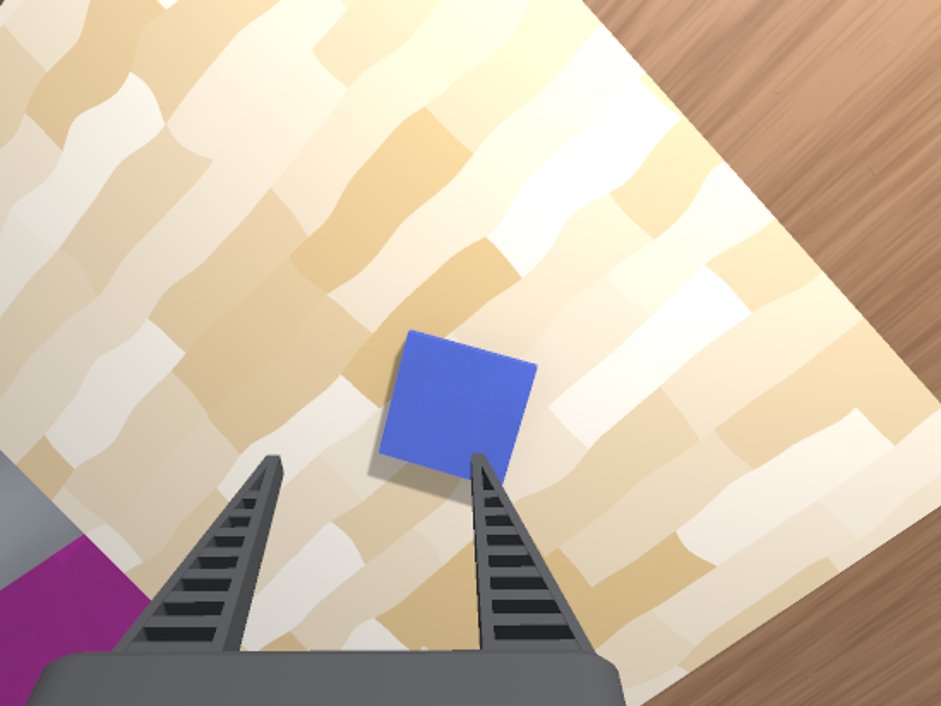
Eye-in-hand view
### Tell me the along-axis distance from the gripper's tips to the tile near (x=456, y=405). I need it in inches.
4

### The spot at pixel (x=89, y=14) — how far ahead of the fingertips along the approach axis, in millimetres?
192

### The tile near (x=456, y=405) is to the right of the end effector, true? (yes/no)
Yes

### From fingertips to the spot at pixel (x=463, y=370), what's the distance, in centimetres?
12

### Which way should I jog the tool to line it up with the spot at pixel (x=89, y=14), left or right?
left

